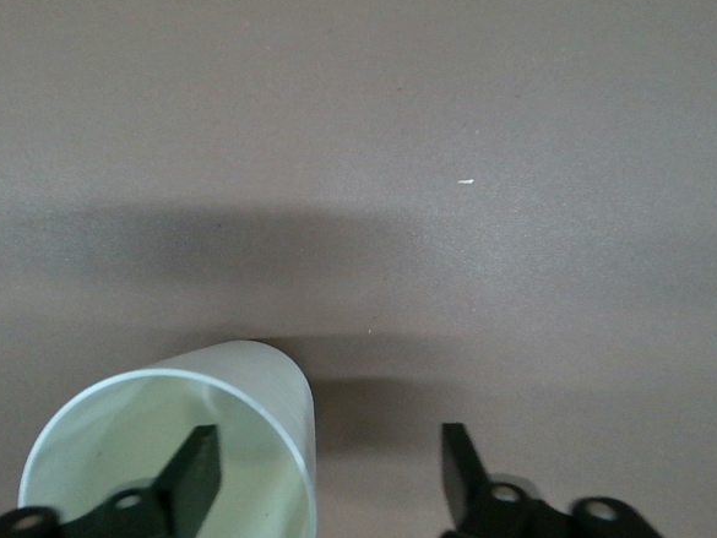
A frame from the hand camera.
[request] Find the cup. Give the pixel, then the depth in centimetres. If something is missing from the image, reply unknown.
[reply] <135, 433>, 16.8 cm
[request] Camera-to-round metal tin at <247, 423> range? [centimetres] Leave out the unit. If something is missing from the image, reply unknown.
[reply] unknown
